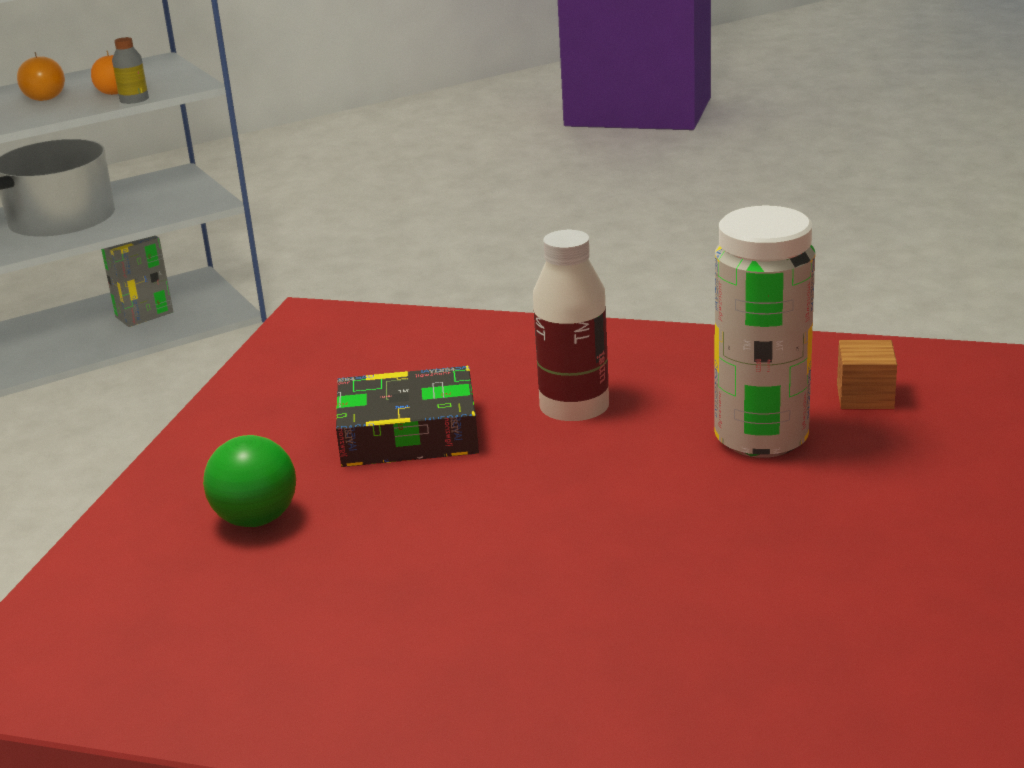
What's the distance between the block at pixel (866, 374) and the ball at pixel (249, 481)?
Approximately 0.413 m
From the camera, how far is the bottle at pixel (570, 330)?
Approximately 0.988 m
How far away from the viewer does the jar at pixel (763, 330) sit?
Approximately 0.914 m
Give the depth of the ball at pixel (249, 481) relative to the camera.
Approximately 0.895 m
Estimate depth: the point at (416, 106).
Approximately 4.003 m
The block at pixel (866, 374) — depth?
Approximately 0.996 m
